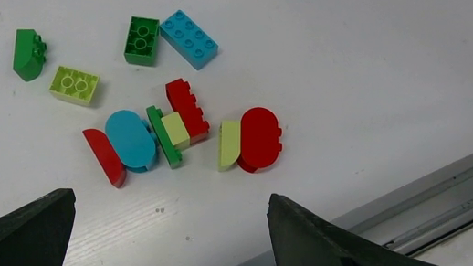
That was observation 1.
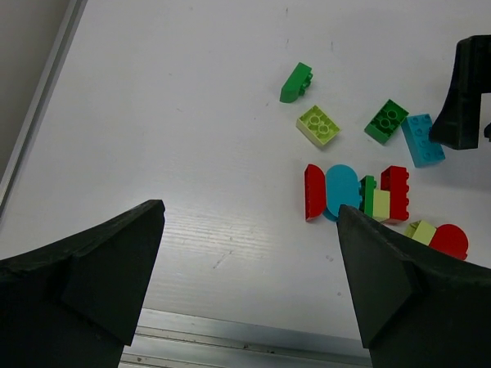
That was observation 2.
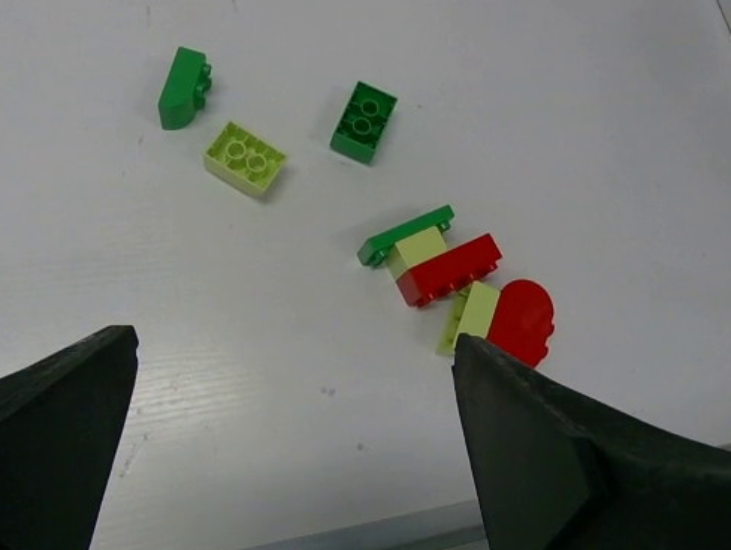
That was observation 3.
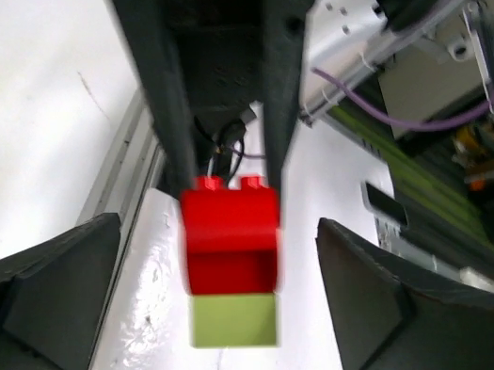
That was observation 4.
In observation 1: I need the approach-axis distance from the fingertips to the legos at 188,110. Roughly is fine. 19 cm
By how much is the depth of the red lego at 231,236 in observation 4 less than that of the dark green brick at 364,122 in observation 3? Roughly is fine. 29 cm
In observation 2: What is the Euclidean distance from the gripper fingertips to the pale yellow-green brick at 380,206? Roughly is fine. 25 cm
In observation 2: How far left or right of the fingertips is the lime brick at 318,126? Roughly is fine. Right: 7 cm
